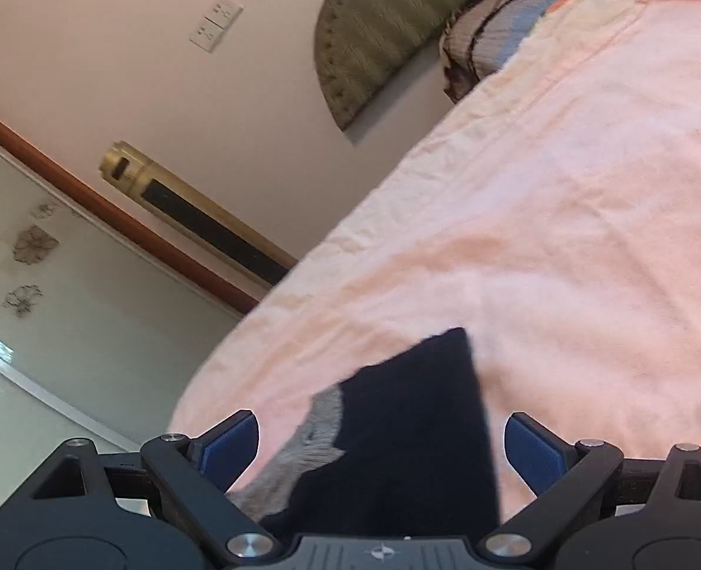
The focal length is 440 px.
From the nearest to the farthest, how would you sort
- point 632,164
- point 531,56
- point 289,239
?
point 632,164 < point 531,56 < point 289,239

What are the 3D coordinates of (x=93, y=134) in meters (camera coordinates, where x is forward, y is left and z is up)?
(1.218, 0.853, 0.506)

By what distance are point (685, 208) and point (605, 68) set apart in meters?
0.181

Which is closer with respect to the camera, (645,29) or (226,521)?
(226,521)

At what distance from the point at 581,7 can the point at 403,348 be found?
0.407m

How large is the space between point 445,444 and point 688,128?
0.210m

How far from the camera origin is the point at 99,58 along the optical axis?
1.086 m

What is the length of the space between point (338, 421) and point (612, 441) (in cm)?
19.0

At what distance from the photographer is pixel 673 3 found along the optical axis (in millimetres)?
229

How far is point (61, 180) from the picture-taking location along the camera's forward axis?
1.268 meters

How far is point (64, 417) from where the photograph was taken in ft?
2.727

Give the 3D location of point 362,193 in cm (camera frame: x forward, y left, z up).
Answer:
(133.4, -3.3, 28.0)

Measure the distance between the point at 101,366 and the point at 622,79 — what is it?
47.34 inches

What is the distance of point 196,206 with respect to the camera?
1.157 m

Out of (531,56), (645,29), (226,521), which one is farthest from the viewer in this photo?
(531,56)

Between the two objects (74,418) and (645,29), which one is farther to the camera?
(74,418)

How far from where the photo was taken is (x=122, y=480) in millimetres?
79

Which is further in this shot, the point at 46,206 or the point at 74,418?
the point at 46,206

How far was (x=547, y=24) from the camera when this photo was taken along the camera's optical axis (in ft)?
1.303

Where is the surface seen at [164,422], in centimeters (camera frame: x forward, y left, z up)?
(103.9, 49.3, -35.0)

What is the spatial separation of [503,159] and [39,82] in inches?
60.94

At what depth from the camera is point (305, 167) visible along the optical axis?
1.286 metres

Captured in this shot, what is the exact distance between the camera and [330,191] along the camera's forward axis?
4.368ft
